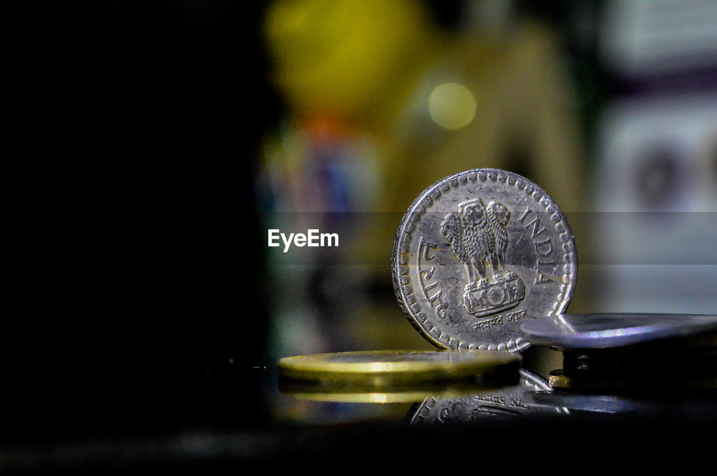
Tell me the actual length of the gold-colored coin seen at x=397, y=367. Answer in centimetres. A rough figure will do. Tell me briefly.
Around 3 cm long.
